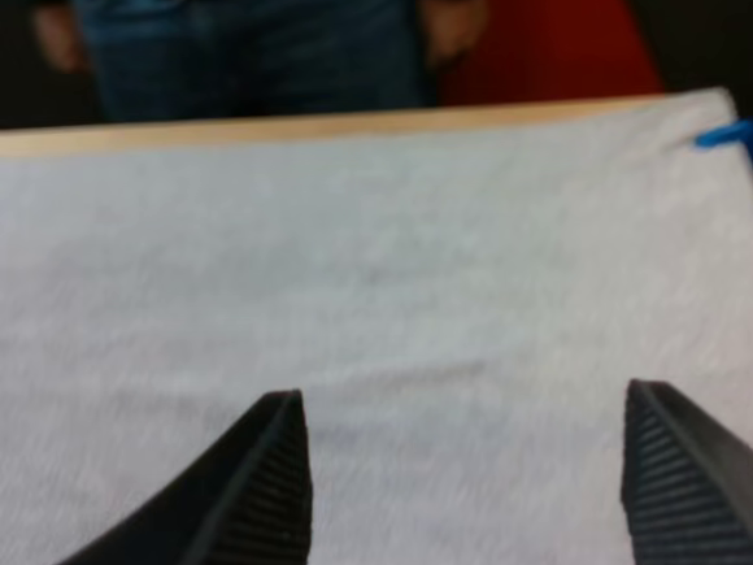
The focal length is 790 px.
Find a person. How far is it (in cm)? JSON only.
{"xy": [248, 26], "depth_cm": 81.1}
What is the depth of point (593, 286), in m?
0.58
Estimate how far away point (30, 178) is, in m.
0.78
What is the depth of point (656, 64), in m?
1.12
